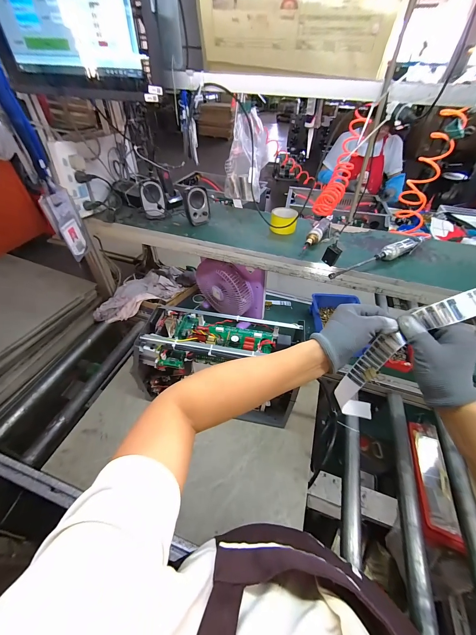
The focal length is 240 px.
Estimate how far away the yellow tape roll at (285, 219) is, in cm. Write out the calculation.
Edge pixels: (269, 221), (297, 221)
True size parallel to the image plane ≈ 9.3 cm
Size in pixels = 297 − 269 = 28 px
Depth = focal length × true size / size in pixels = 240 × 9.3 / 28 = 79.7 cm
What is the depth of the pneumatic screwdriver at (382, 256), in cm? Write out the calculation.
Edge pixels: (328, 277), (423, 239)
True size parallel to the image plane ≈ 29.0 cm
Size in pixels = √((423 − 328)² + (277 − 239)²) = 102 px
Depth = focal length × true size / size in pixels = 240 × 29.0 / 102 = 68.2 cm
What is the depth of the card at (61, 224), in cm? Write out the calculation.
Edge pixels: (43, 195), (81, 260)
True size parallel to the image plane ≈ 20.6 cm
Size in pixels = √((81 − 43)² + (260 − 195)²) = 75 px
Depth = focal length × true size / size in pixels = 240 × 20.6 / 75 = 65.9 cm
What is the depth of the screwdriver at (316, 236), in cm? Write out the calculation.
Edge pixels: (329, 218), (303, 251)
True size parallel to the image plane ≈ 13.5 cm
Size in pixels = √((329 − 303)² + (251 − 218)²) = 42 px
Depth = focal length × true size / size in pixels = 240 × 13.5 / 42 = 77.1 cm
